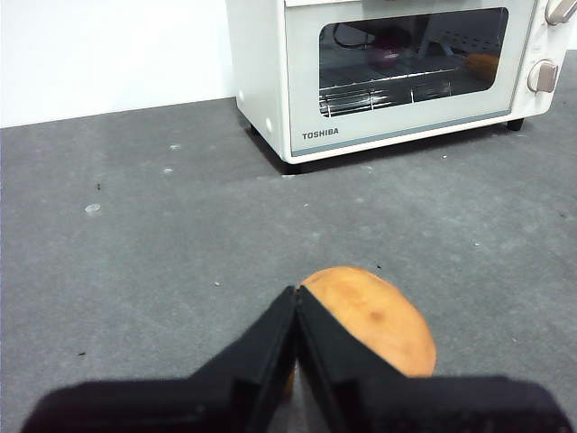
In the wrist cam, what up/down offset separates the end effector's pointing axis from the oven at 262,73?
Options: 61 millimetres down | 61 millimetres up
61 millimetres up
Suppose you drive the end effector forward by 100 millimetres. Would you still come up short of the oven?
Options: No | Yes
Yes
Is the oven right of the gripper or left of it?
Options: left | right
left
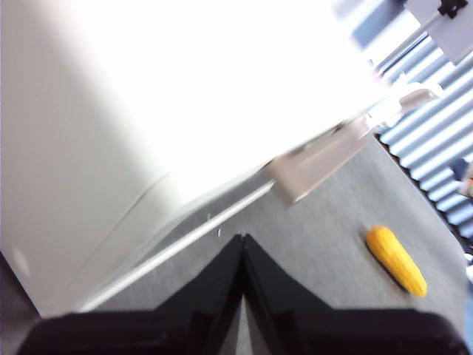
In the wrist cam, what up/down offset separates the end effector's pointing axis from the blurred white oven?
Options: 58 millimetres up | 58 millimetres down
58 millimetres up
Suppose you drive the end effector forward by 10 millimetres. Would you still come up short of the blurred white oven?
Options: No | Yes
Yes
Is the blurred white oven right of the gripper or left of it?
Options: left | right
left
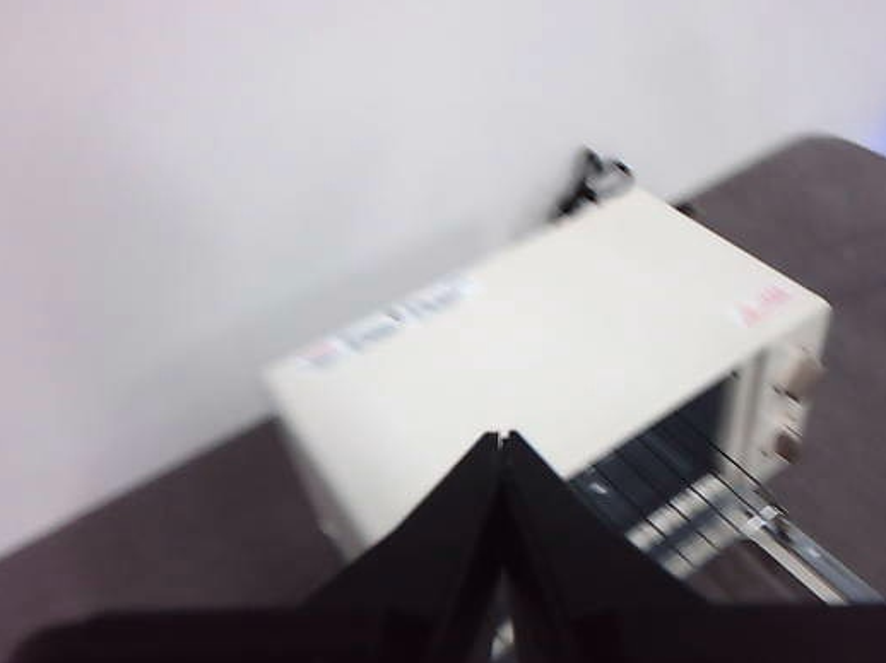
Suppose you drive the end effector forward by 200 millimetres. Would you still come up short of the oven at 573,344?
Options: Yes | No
Yes
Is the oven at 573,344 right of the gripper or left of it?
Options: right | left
right
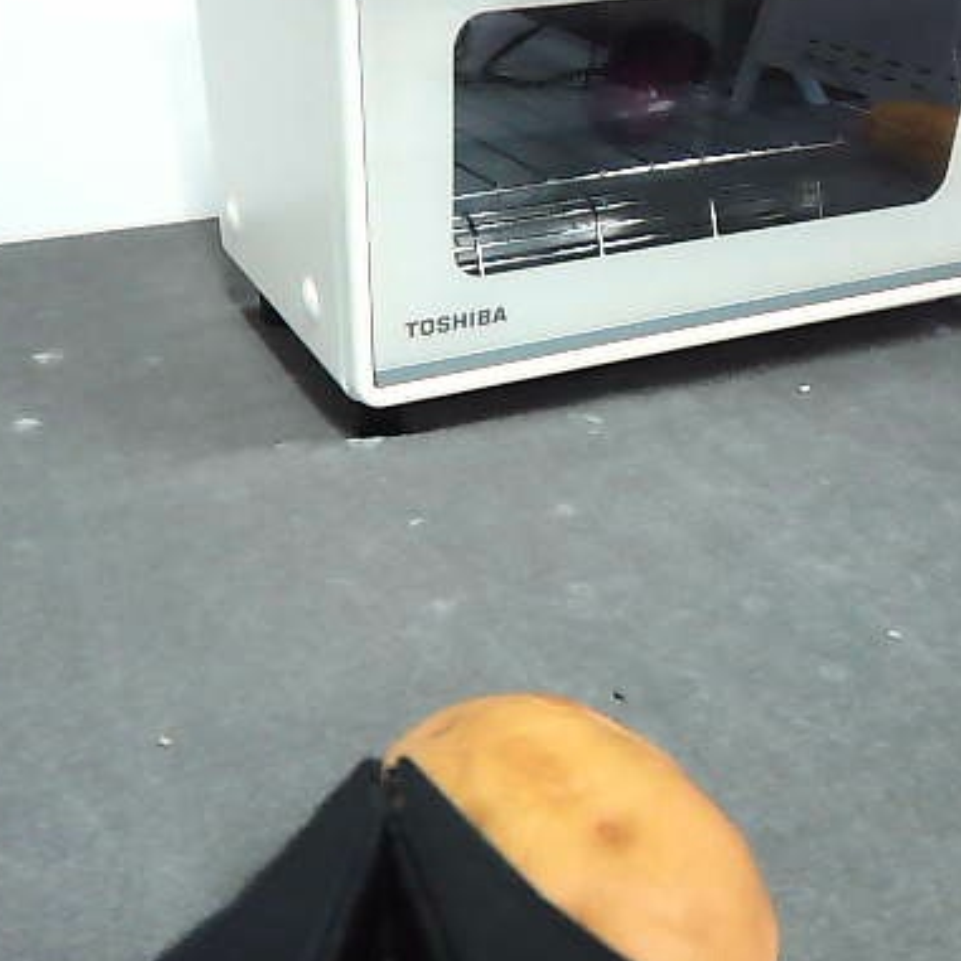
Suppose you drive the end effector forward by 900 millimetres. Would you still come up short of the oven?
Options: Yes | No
No
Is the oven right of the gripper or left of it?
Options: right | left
right
